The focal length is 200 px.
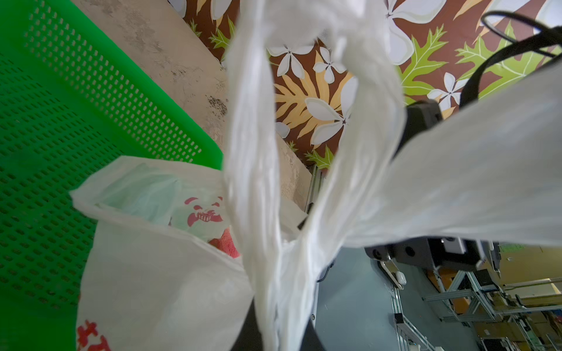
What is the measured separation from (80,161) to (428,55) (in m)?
0.757

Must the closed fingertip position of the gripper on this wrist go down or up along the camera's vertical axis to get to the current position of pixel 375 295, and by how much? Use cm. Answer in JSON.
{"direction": "down", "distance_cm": 34.2}

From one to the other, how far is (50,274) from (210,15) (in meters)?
0.712

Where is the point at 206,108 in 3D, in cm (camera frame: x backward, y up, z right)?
(-48.1, 14.7, -17.7)

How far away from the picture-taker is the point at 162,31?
1.610 feet

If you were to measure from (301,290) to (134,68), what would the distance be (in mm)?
326

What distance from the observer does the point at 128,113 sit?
0.287m

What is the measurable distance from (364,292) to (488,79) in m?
0.657

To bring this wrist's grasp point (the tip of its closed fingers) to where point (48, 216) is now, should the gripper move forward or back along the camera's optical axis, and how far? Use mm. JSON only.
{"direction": "forward", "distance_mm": 119}

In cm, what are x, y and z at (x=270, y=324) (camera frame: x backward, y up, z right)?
(-6.4, -4.6, -0.3)

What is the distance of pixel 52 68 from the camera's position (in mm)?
264

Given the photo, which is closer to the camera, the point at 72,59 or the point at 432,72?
the point at 72,59

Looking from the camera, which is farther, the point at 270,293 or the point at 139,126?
the point at 139,126

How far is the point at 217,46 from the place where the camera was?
671 millimetres

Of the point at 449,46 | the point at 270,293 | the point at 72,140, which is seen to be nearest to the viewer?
the point at 270,293

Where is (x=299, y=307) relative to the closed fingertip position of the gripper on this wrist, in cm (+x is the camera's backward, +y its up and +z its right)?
(2.5, 0.5, 0.7)

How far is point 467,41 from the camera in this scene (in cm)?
48.6

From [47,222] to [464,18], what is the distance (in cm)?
83.5

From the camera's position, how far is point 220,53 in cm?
67.9

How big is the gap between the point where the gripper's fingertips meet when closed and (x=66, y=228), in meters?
0.271

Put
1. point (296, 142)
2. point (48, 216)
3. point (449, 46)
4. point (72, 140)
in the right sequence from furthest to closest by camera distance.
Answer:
point (296, 142)
point (449, 46)
point (72, 140)
point (48, 216)

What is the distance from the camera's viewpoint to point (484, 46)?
1.578 feet

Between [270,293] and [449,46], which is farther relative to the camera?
[449,46]

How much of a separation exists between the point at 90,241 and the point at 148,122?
0.525 feet

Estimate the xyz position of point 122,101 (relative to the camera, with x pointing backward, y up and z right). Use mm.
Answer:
(-280, 95, -223)

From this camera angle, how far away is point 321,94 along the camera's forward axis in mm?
649

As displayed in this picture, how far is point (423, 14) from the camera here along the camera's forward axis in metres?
0.483
